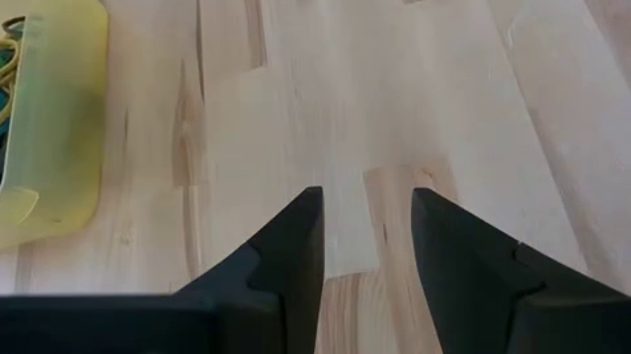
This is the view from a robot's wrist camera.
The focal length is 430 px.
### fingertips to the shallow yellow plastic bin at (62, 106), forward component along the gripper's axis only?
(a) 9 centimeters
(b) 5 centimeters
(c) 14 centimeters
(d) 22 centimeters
c

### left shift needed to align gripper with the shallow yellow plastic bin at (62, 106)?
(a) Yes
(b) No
a

